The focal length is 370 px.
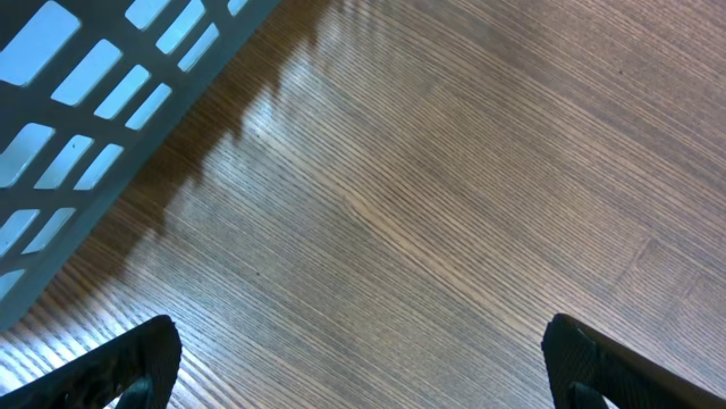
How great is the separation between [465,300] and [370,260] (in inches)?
2.43

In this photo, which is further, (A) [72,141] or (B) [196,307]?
(B) [196,307]

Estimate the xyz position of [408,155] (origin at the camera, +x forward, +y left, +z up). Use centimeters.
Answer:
(22.6, -2.7, 3.1)

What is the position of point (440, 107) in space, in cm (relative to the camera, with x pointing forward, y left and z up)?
(22.9, -4.7, 6.1)

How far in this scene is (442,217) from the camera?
224 mm

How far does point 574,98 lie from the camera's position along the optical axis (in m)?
0.230

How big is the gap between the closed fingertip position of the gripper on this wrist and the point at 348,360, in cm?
13.5

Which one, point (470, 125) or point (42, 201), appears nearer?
point (42, 201)

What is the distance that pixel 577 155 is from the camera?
0.227 m

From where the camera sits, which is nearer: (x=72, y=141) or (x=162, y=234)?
(x=72, y=141)

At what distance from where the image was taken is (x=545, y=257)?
0.729 ft

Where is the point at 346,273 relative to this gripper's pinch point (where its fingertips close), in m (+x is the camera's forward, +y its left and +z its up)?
(0.125, 0.010, -0.007)

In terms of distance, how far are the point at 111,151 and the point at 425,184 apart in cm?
16.7

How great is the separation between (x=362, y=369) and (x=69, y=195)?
0.570ft

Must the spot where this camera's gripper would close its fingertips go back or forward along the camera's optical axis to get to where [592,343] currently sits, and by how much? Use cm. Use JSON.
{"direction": "back", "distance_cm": 1.9}

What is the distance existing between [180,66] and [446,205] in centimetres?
16.2

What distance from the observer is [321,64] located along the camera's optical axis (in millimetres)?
230

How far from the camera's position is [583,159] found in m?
0.227

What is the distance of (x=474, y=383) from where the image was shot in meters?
0.216

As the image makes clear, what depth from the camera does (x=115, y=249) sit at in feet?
0.724

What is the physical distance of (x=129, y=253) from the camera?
22.1cm

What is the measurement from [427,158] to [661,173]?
0.147 metres

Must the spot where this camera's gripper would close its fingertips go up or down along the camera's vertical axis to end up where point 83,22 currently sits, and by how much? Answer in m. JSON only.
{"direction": "up", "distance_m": 0.091}

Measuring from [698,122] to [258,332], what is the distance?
0.989 feet

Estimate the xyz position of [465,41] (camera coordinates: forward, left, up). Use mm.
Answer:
(232, -64, 104)
